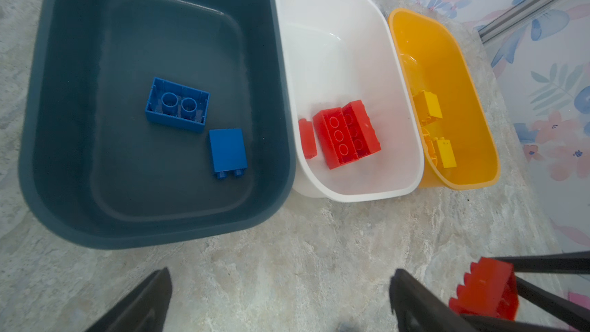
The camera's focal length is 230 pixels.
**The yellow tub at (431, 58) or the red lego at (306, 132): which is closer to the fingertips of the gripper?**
the red lego

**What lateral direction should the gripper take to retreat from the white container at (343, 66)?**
left

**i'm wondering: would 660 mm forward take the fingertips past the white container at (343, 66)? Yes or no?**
yes

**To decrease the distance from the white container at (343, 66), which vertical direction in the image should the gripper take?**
up

